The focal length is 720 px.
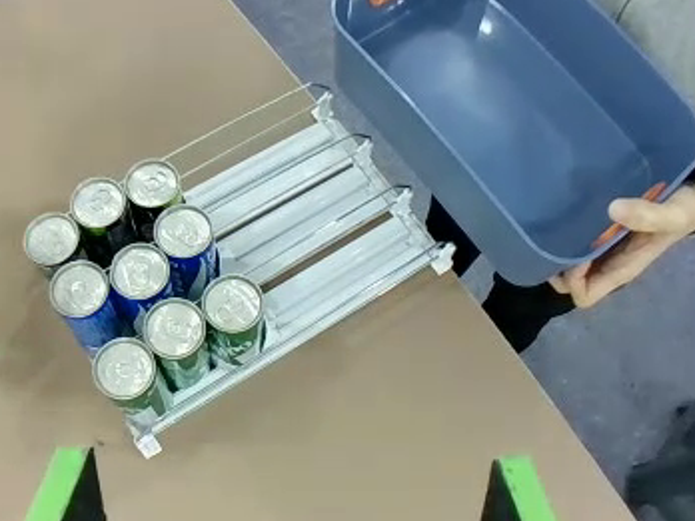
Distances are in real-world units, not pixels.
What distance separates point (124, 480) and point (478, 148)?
45.1 cm

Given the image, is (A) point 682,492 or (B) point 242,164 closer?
(B) point 242,164

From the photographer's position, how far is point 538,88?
628 mm

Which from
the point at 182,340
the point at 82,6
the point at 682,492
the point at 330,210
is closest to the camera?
the point at 182,340

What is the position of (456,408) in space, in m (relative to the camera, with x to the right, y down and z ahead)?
(0.112, 0.150, 0.719)

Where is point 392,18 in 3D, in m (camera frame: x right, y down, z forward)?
(0.044, -0.220, 0.631)

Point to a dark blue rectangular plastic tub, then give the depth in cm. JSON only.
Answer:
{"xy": [522, 102], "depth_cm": 62.6}

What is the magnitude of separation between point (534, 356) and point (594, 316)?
209 millimetres

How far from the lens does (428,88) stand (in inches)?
24.46

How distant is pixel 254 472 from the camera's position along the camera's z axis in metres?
0.669

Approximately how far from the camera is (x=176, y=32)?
0.863m

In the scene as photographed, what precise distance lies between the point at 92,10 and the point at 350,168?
40.8cm

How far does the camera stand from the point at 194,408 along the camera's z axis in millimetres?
679

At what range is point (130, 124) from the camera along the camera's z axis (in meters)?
0.803

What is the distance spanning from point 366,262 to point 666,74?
36.2 cm

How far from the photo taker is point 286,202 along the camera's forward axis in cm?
78.2

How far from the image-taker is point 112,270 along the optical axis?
584 mm

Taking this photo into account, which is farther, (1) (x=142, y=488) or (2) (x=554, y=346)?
(2) (x=554, y=346)
